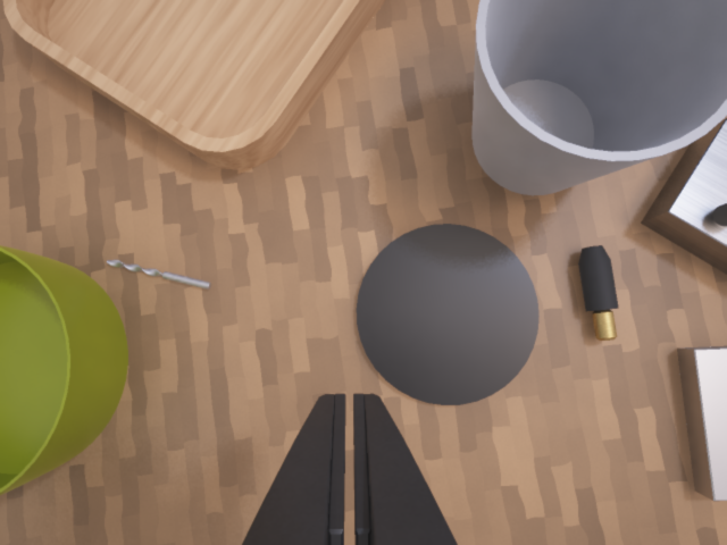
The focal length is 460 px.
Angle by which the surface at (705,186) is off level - 0°
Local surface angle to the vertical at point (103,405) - 4°
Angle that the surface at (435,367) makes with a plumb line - 90°
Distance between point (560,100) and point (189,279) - 20.7cm
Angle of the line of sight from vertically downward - 7°
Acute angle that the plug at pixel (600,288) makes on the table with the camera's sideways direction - 84°
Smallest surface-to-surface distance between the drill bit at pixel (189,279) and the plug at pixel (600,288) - 18.0cm
